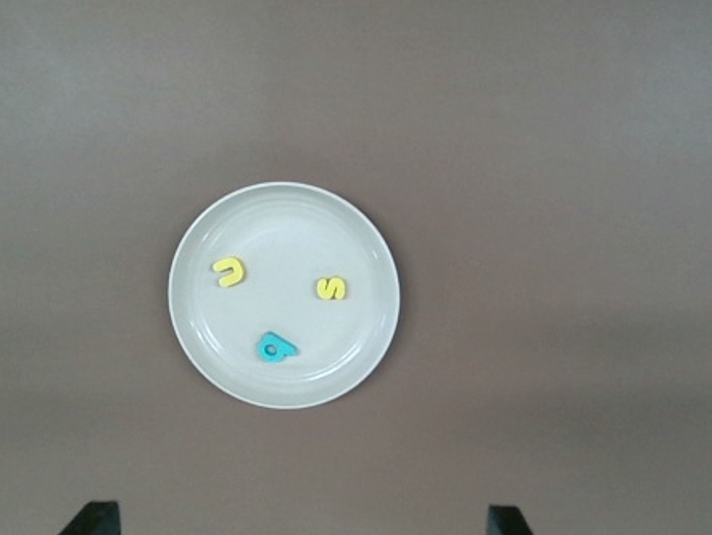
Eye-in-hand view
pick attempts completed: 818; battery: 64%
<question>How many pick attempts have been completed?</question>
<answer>818 pick attempts have been completed.</answer>
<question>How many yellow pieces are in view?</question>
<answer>There are two yellow pieces.</answer>
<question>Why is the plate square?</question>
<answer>It isn't square; it's round.</answer>
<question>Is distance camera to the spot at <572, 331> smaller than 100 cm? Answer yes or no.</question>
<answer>Yes</answer>
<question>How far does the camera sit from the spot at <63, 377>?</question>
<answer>57.3 cm</answer>
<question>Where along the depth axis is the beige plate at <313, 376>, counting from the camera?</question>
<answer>56.0 cm</answer>
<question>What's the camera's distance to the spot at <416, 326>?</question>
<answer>56.0 cm</answer>
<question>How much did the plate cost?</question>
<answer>Can't tell from the photo.</answer>
